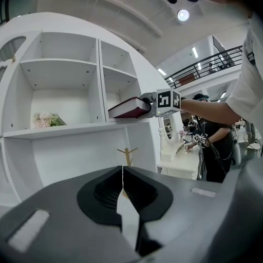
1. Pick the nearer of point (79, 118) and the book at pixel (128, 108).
The book at pixel (128, 108)
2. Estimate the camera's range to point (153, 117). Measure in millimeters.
993 mm
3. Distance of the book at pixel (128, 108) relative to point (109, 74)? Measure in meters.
0.29 m
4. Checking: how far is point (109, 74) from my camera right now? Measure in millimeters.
386 mm
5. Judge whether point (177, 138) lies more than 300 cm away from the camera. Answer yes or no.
No
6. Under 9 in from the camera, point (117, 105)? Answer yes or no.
No
